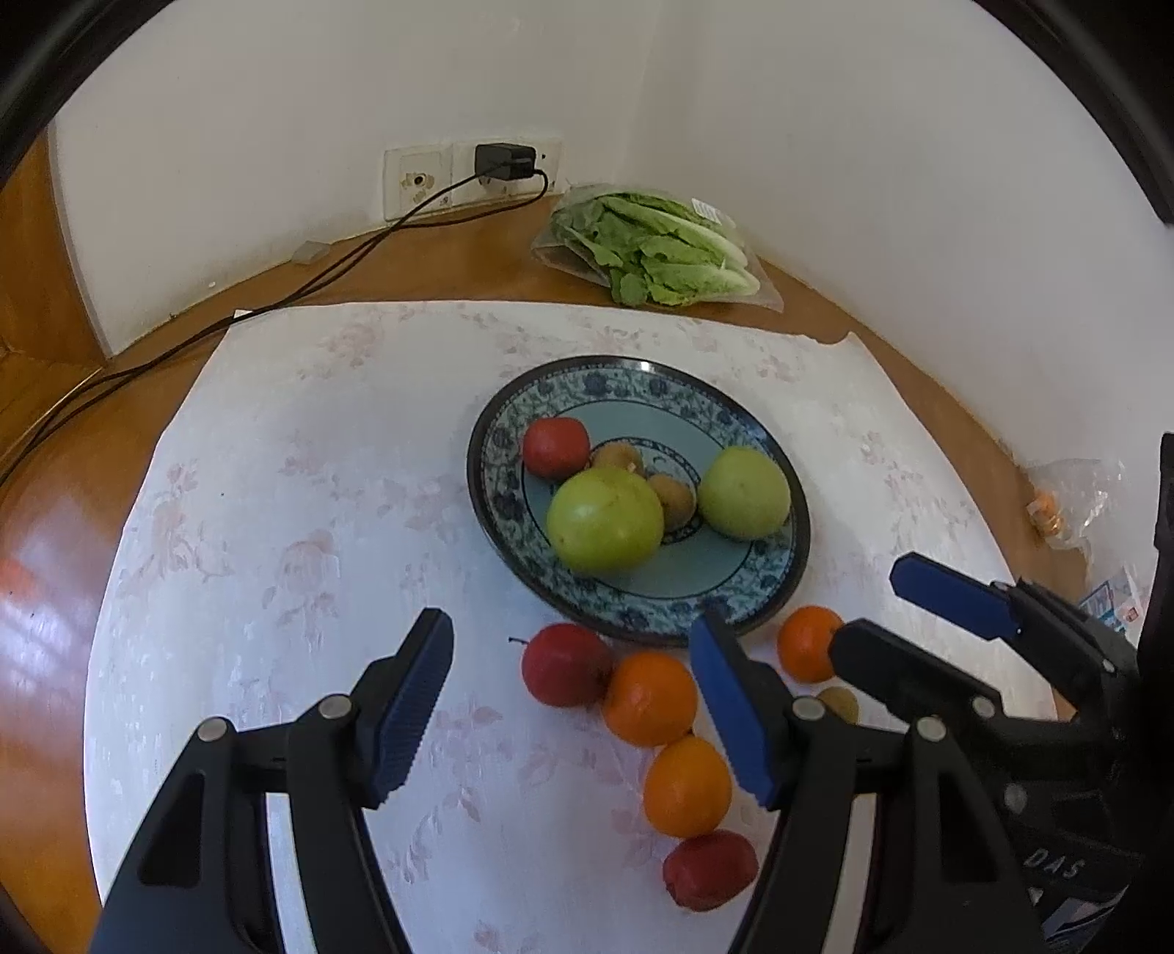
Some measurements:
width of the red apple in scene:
3.1cm.
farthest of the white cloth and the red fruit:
The white cloth.
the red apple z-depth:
14.2cm.
